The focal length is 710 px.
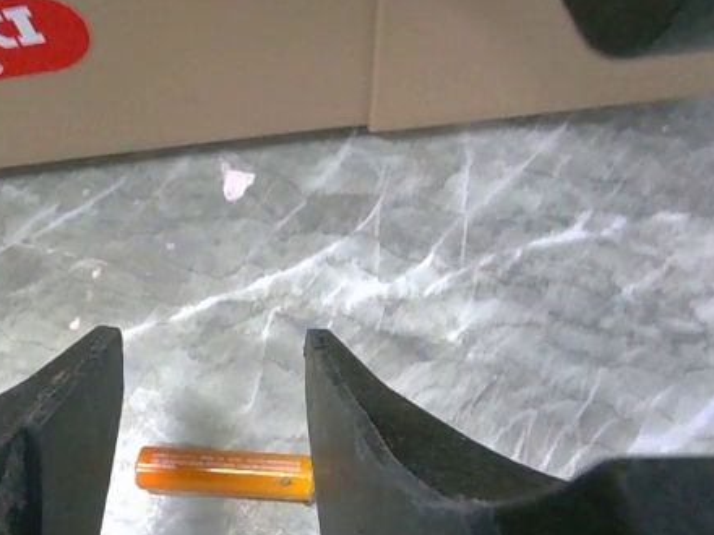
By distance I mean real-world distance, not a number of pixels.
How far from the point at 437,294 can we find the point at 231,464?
7.0 centimetres

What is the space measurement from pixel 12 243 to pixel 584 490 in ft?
0.646

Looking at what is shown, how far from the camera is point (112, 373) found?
0.417ft

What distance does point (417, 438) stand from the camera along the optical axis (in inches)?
3.49

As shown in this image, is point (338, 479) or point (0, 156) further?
point (0, 156)

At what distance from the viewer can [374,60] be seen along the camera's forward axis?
0.172 meters

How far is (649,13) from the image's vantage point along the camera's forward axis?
0.055 meters

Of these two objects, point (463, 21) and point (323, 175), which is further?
point (323, 175)

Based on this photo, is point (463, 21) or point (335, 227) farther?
point (335, 227)

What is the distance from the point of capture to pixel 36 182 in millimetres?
205

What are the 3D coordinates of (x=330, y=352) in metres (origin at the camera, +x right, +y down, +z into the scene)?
(-0.005, 0.015, 0.124)

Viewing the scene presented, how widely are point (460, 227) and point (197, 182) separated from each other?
7.7 cm

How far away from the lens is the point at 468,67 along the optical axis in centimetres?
17.9

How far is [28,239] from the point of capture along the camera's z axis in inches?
7.76

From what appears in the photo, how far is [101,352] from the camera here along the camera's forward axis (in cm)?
11.9

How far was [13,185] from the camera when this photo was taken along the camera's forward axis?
204 mm

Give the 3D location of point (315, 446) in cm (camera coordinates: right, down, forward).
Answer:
(-0.7, 3.1, 12.1)

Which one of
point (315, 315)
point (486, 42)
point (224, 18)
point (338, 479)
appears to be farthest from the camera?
point (315, 315)

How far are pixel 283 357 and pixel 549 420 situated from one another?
0.220 feet

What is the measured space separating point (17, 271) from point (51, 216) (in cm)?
2.0

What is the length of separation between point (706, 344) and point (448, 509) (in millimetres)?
165

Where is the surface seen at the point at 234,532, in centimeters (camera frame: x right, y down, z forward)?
(-3.0, 6.4, 16.8)

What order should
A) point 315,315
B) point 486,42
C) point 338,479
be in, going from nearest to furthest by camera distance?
point 338,479, point 486,42, point 315,315
